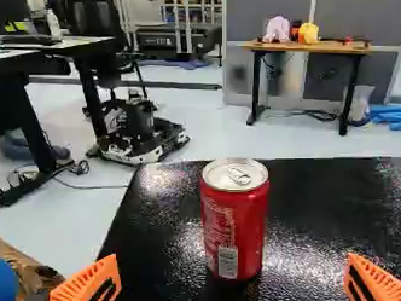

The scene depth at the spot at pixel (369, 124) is 2.83 m.
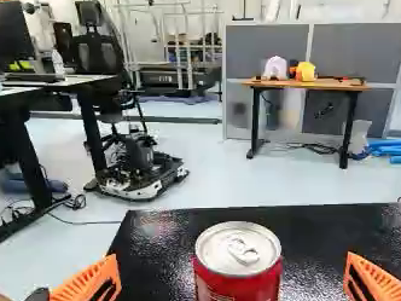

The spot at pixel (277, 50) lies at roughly 2.82 m from the camera.
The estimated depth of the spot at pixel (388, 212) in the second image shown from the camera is 0.39 m.
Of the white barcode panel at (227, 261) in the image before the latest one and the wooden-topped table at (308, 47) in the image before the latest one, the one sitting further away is the wooden-topped table.
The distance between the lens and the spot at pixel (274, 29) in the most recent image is 2.75 m.
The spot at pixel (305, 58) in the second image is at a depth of 2.78 m.
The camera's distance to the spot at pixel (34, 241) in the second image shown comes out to 1.73 m.
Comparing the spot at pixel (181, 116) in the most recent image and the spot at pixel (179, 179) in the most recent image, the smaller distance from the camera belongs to the spot at pixel (179, 179) in the most recent image.
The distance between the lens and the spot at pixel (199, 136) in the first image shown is 2.71 m.
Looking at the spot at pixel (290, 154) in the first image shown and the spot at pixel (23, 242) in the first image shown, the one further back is the spot at pixel (290, 154) in the first image shown.
